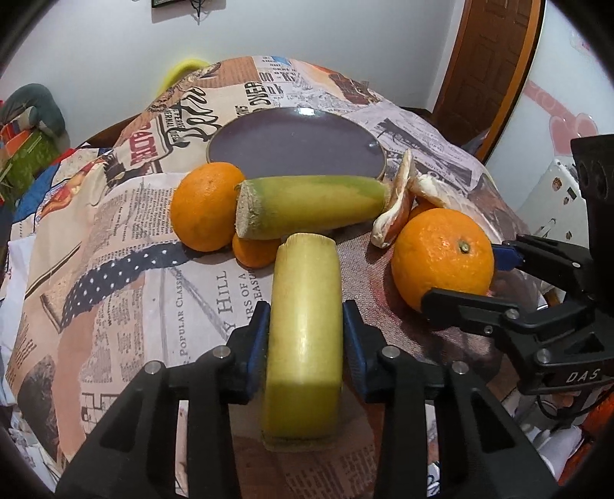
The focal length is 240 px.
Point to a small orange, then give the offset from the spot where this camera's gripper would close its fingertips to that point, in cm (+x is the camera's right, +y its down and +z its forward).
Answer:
(253, 251), offset (-3.5, -3.2, 1.7)

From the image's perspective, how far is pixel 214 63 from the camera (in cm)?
98.3

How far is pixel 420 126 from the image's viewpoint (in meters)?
0.369

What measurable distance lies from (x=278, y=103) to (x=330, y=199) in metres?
0.353

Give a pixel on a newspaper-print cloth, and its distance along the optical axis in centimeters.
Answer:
[126,238], 15.0 centimeters

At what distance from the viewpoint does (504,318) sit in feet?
0.236

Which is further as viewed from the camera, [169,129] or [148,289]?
[169,129]

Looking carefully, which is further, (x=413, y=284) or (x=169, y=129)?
(x=169, y=129)

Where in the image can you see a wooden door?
(487, 65)

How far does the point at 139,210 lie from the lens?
0.171 meters

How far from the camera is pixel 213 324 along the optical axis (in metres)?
0.126

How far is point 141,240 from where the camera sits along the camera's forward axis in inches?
6.00

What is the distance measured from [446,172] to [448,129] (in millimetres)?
2130

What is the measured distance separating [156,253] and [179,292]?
0.132ft

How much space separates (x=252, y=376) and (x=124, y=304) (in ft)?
0.386

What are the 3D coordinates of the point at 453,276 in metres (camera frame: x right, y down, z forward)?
(0.073, 0.015, 0.103)

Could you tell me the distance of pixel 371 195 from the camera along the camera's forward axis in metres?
0.160

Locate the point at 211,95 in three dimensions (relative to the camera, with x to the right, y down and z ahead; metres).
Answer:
(-0.198, -0.312, 0.382)

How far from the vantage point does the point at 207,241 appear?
14.3 centimetres

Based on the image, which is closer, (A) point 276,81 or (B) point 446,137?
(A) point 276,81

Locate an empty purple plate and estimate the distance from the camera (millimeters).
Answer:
(295, 144), 256 millimeters
